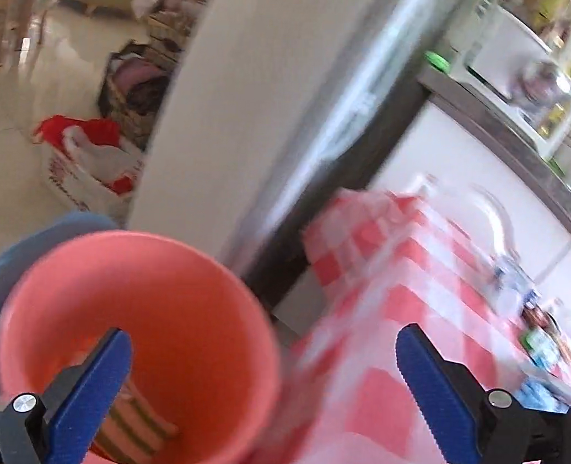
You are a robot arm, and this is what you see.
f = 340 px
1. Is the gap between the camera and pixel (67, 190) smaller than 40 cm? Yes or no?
no
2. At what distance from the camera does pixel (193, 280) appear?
31.2 cm
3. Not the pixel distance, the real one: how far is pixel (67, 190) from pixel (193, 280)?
78.4 cm
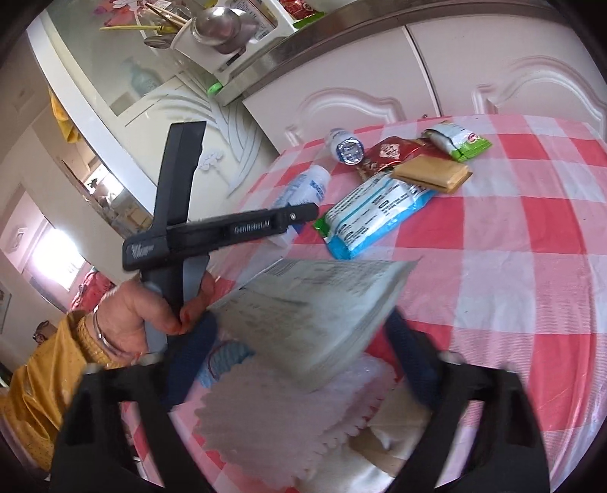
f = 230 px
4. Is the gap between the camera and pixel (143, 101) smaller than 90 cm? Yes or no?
yes
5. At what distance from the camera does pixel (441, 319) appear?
11.9 cm
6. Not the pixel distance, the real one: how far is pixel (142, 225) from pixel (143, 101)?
193.6 cm
